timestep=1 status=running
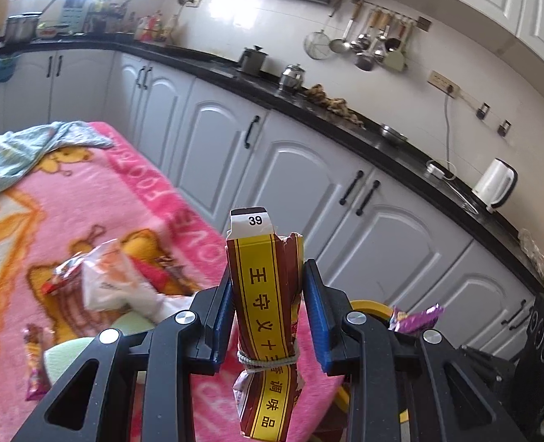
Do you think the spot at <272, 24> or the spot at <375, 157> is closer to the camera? The spot at <375, 157>, I think.
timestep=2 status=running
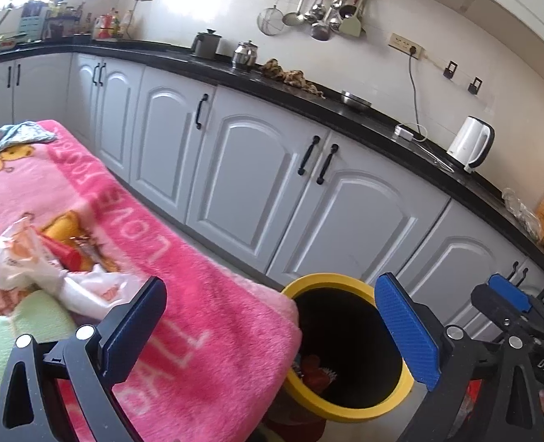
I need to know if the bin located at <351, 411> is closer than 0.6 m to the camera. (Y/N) Y.
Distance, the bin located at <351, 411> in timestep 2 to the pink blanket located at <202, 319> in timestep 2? approx 0.228 m
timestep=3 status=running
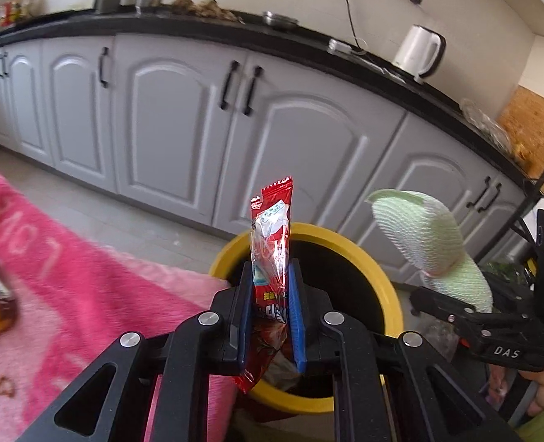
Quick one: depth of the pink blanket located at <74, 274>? It's roughly 0.180 m from the lens.
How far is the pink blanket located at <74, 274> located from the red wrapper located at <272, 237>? 0.198 m or so.
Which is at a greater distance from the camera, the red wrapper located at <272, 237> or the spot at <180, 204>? That's the spot at <180, 204>.
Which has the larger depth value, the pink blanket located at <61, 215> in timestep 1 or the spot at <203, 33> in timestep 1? That would be the spot at <203, 33> in timestep 1.
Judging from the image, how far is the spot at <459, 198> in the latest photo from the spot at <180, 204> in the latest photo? Estimated: 0.919 m.
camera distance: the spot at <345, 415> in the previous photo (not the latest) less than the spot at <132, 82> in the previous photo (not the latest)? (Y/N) Y.
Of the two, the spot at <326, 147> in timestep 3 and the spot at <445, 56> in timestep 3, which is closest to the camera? The closer one is the spot at <326, 147> in timestep 3.
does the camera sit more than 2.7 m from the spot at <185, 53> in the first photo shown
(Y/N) N.
